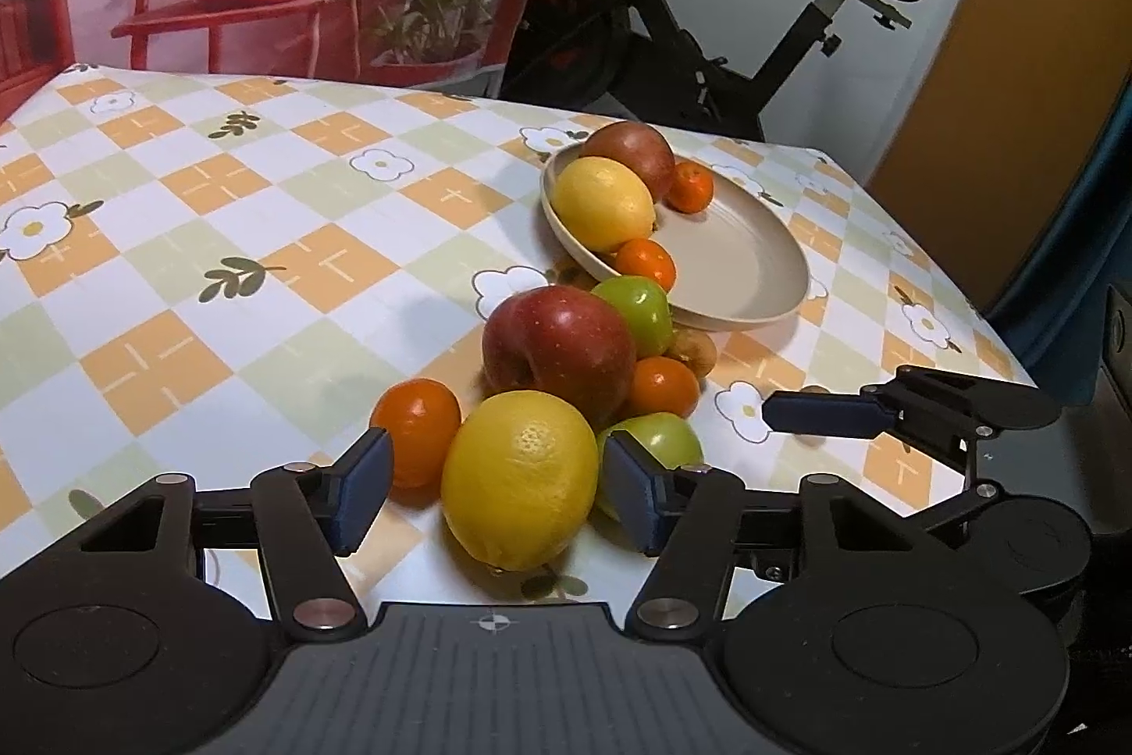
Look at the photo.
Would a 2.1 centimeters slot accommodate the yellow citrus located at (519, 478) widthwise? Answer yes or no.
no
